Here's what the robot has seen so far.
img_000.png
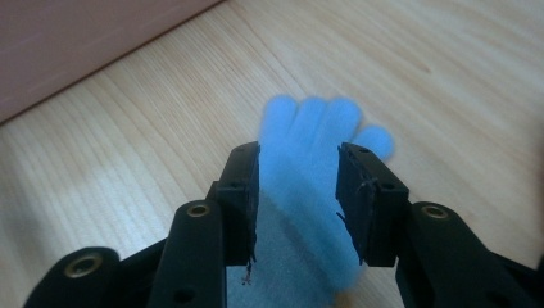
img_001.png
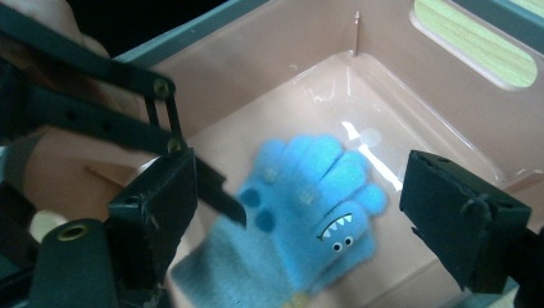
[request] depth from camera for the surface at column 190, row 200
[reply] About 3.5 inches.
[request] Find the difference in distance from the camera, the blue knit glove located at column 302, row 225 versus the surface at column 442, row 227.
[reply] About 3.4 inches.
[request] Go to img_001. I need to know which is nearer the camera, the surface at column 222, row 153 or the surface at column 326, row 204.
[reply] The surface at column 326, row 204.
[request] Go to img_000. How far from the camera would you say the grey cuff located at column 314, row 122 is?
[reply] About 6.3 inches.
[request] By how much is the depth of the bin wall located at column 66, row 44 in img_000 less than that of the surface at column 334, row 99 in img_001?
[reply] 2.7 inches.
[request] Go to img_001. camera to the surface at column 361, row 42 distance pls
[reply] About 9.3 inches.
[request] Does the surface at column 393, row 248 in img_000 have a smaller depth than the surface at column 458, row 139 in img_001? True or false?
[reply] True.
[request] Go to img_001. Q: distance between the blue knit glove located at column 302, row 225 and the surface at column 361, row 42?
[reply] About 6.4 inches.
